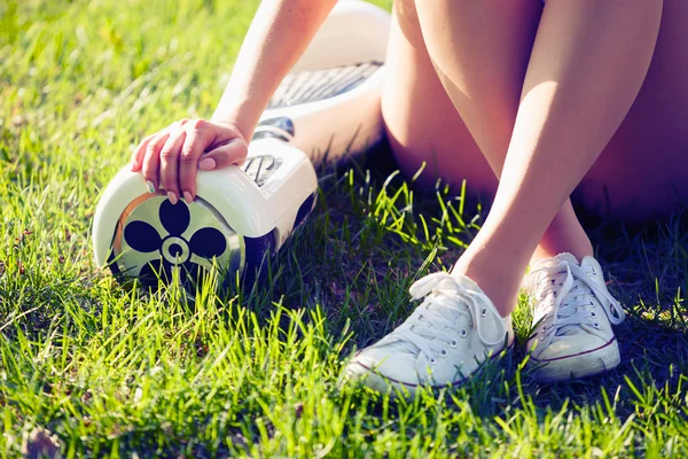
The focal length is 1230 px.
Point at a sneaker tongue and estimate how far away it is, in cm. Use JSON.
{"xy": [571, 327], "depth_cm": 136.1}
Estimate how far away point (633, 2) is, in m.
1.276
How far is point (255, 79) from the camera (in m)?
1.478
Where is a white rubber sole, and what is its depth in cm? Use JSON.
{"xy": [578, 364], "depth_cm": 132.5}
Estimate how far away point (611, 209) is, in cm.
161.4
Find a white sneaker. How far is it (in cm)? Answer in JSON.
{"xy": [436, 339], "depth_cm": 130.6}
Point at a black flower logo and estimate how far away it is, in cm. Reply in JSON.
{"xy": [173, 246], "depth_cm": 142.7}
